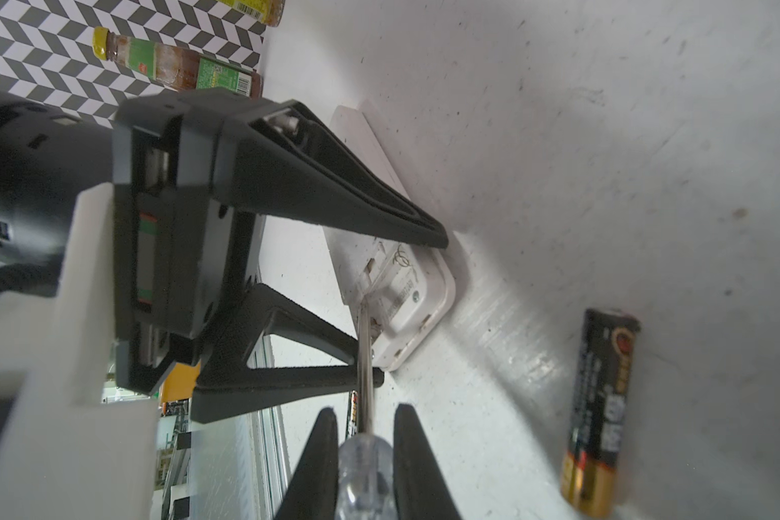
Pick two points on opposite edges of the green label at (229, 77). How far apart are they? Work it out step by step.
Actual size: about 7.0 cm
Opposite edges: (198, 73), (250, 80)
Size in pixels = sqrt((250 - 198)^2 + (80 - 73)^2) = 52 px
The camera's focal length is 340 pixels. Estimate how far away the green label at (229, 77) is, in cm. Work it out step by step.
Depth = focal length * actual size / size in pixels = 340 * 7.0 / 52 = 45.8 cm
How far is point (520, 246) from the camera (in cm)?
10.4
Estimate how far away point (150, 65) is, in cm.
44.9
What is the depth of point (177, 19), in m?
0.570
